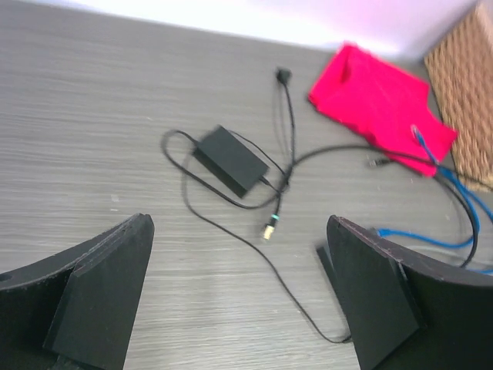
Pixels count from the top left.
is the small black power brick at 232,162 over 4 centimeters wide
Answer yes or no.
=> yes
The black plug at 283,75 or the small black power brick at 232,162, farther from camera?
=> the black plug
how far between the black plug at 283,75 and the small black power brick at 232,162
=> 23.4 centimeters
